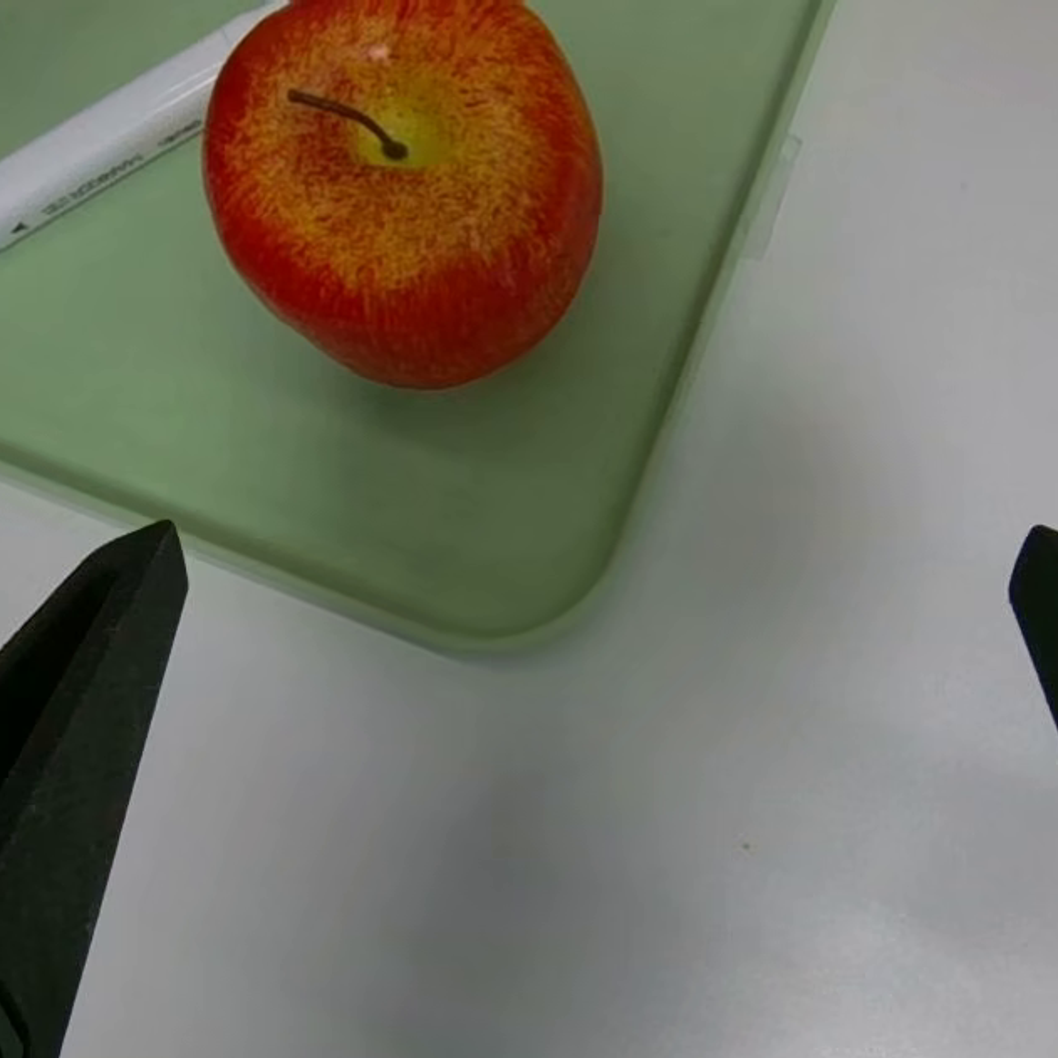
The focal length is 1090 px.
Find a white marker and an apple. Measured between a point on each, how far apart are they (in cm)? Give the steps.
White marker: at (145, 119), depth ~ 26.7 cm
Apple: at (398, 145), depth ~ 20.4 cm
Offset across the image ~ 7.6 cm
Depth offset = 26.7 - 20.4 = 6.3 cm
Distance = sqrt(offset across the image**2 + depth offset**2) = sqrt(7.6**2 + 6.3**2) = 9.9 cm
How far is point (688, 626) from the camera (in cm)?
25.1
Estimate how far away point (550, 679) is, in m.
0.255
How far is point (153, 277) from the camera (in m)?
0.278
